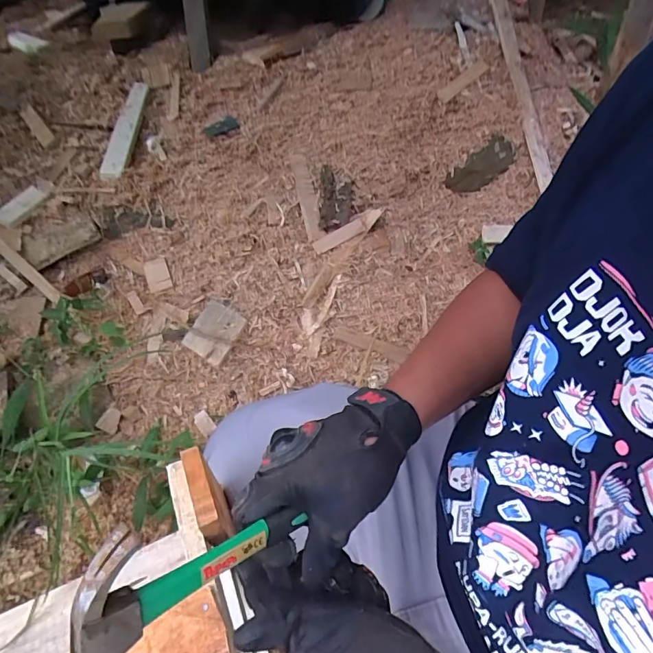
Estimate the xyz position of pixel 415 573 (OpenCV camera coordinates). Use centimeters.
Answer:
(8.6, 23.9, 42.0)

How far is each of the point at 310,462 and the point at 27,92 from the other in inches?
48.09

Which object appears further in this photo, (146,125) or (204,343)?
(146,125)

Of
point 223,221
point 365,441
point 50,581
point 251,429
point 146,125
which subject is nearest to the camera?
point 365,441

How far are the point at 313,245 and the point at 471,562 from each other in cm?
67.7

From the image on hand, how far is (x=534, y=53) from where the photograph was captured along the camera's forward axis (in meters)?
1.031

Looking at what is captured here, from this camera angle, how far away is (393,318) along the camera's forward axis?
2.832ft

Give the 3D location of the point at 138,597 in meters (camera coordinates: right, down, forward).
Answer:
(-0.108, 0.156, 0.248)

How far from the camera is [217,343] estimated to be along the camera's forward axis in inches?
33.10

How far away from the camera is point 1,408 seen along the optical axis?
724 mm

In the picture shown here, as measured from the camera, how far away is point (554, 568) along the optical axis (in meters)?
0.259

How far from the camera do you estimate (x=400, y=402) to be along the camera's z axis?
341 mm

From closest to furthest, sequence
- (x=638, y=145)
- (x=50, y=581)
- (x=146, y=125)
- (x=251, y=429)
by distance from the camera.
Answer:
1. (x=638, y=145)
2. (x=251, y=429)
3. (x=50, y=581)
4. (x=146, y=125)

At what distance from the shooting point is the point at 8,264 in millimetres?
870

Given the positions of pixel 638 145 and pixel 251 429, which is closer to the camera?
pixel 638 145

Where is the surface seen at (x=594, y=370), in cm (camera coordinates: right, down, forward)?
(15.2, 2.5, 24.6)

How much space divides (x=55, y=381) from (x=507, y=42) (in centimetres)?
121.3

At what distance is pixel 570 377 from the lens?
0.848ft

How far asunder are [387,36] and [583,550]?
1.095 meters

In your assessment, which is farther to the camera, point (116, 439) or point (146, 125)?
point (146, 125)

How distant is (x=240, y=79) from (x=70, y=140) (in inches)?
16.44

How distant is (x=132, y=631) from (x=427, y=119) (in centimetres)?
98.7

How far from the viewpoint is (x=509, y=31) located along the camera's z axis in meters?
1.029
